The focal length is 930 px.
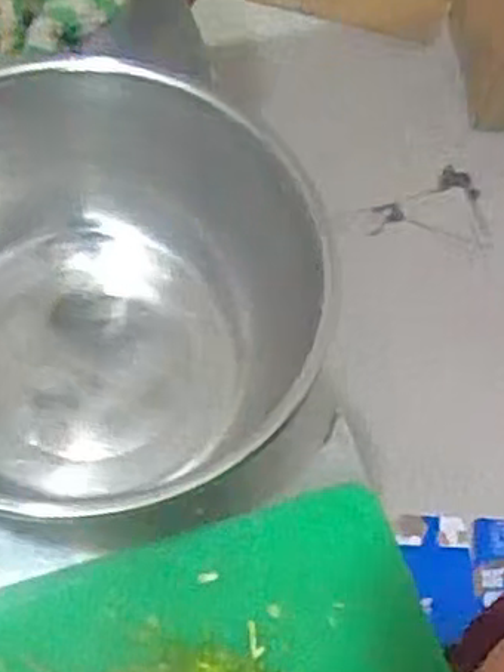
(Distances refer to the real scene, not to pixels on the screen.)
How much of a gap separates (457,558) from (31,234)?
1041mm

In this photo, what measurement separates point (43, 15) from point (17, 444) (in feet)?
1.113

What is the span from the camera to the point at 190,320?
2.218 feet

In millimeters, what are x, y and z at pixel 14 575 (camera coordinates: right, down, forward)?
(-152, 152, 569)

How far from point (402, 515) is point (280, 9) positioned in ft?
3.419

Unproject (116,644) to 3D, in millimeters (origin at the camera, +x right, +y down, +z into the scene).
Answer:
(-80, 183, 527)

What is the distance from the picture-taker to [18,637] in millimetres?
524

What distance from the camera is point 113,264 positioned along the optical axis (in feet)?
2.231

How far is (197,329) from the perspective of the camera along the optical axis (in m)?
0.674

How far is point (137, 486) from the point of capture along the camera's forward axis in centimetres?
61.0

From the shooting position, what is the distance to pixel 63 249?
2.226 ft

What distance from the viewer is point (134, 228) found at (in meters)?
0.682

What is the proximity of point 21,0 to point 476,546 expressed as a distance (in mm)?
1089

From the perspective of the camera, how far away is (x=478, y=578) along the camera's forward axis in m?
1.413

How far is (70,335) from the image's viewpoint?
0.654m

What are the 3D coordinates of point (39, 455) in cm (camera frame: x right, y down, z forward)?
(-14.2, 8.0, 60.7)
